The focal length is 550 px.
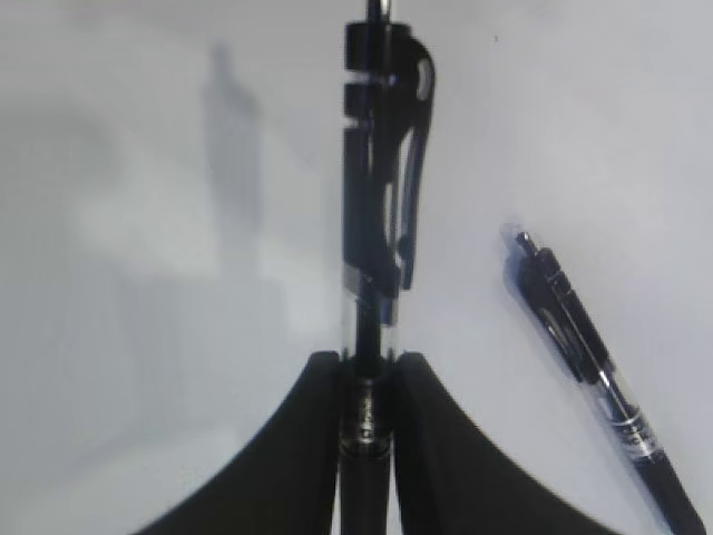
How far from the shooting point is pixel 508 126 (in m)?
0.183

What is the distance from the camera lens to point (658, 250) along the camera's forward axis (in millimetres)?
191

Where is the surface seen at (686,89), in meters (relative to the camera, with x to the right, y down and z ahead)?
(0.108, -0.052, 0.181)

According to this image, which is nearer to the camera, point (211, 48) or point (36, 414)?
point (211, 48)

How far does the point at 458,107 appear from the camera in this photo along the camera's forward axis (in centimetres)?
18.2

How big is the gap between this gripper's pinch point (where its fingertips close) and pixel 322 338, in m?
0.077

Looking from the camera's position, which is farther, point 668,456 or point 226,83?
point 668,456

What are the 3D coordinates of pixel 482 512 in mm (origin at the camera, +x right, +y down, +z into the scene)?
(15, 31, 65)

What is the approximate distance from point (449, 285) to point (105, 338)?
12.3 centimetres

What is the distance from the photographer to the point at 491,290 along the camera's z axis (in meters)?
0.193

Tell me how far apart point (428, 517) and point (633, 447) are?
15.2 centimetres

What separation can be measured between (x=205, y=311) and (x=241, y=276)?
0.018 meters

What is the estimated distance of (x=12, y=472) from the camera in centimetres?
20.5

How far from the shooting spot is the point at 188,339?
0.642 ft

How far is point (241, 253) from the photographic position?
0.191 meters

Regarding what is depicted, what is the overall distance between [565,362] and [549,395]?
1.3 cm

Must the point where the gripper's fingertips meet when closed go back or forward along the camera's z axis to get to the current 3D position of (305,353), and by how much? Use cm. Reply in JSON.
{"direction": "forward", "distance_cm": 7.7}

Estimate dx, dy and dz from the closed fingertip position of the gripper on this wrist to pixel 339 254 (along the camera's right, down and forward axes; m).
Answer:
(-0.008, -0.030, 0.070)

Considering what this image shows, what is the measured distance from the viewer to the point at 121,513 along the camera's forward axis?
0.207 m

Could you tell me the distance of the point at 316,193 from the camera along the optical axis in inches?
7.36

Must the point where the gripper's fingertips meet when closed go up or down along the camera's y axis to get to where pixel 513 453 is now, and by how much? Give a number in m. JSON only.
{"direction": "down", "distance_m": 0.043}

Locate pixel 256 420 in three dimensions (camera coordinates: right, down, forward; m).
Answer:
(-0.037, 0.063, 0.201)

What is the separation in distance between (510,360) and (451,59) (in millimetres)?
106

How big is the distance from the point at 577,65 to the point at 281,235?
113mm
